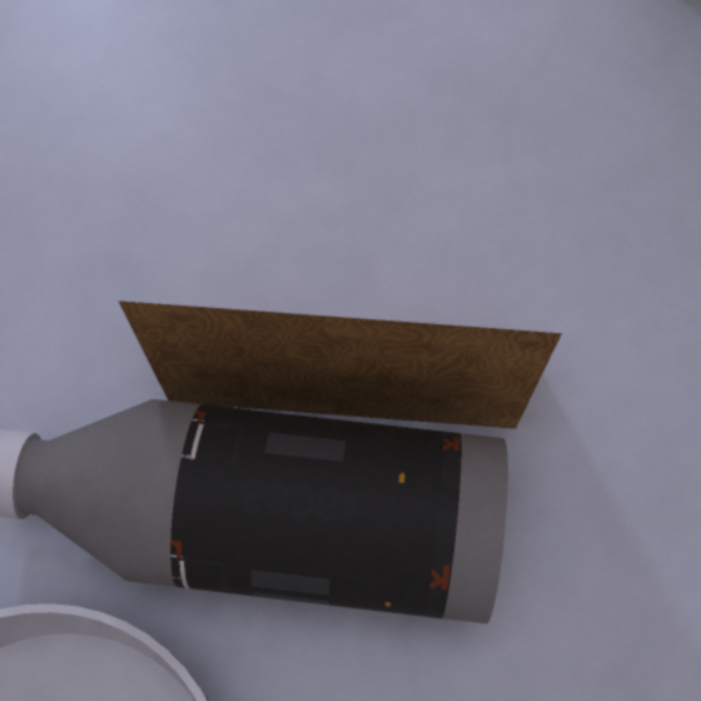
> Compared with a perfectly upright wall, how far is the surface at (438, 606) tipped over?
19°.
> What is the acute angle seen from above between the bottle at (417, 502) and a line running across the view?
7°.
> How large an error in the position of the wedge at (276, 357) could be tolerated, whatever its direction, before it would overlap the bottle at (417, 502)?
0.01 m.
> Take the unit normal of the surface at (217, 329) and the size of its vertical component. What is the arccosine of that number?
90°.
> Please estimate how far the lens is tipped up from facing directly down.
22°.
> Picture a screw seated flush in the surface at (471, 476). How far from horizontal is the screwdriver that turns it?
72°.
